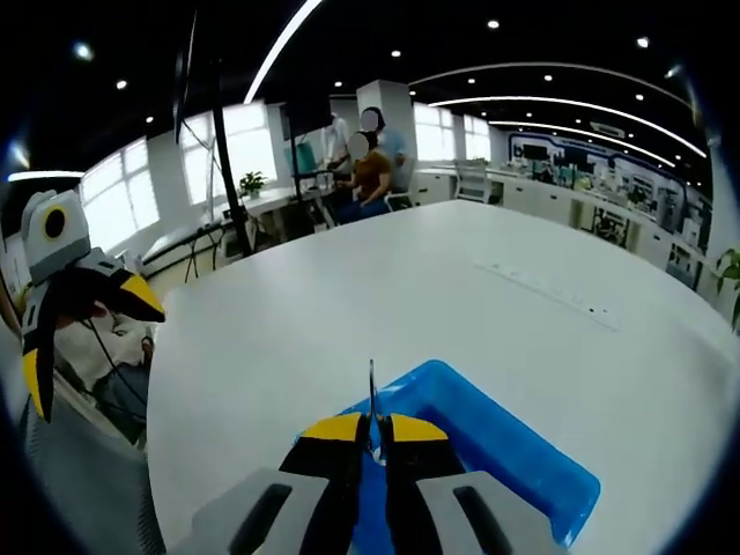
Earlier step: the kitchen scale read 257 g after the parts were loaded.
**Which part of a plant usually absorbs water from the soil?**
The roots usually absorb water from the soil.

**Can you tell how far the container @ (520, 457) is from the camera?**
The camera sees the container @ (520, 457) at a depth of 11.4 cm.

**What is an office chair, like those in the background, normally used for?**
It is normally used for sitting on while working at a desk.

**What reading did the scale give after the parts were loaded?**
The scale read 257 g.

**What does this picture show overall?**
A fisheye view of an office shows a gripper with yellow-tipped fingers holding a thin item over a blue tray on a white table, with another gripper at the left and people in the background.

